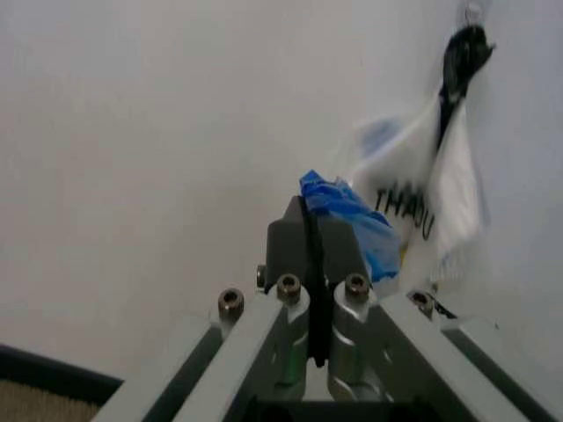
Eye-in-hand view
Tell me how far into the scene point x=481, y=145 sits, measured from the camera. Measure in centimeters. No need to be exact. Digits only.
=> 43
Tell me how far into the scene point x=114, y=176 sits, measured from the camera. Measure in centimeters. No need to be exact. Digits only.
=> 43
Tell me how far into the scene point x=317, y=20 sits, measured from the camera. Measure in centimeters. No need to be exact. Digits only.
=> 38
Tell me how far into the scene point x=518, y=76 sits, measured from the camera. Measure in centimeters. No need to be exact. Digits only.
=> 41
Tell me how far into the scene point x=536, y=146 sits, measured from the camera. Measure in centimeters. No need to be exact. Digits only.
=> 43
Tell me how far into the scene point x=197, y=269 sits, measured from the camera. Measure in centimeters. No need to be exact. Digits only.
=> 46
